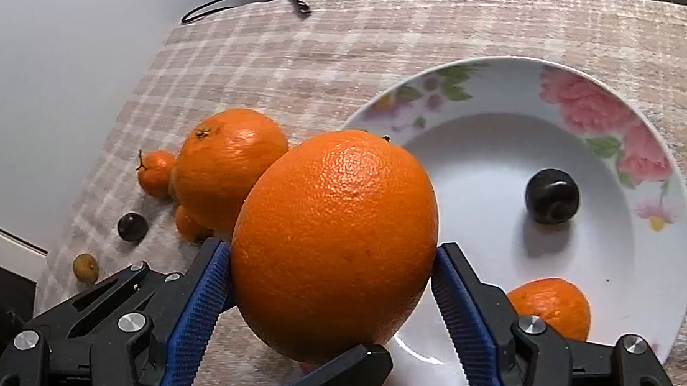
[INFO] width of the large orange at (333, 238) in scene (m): 0.058
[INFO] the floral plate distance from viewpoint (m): 0.175
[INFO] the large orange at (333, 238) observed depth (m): 0.095
